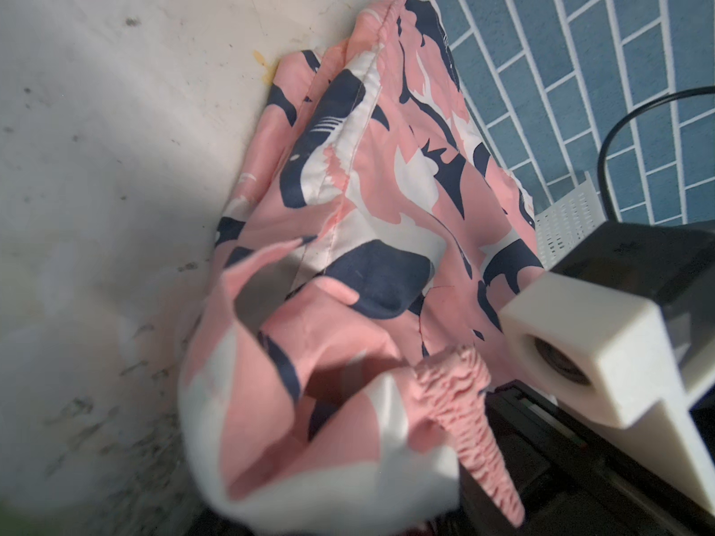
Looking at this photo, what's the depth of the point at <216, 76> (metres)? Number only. 0.131
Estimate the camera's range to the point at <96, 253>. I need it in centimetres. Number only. 8.4
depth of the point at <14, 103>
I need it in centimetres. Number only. 8.0
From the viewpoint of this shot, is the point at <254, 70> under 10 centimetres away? no
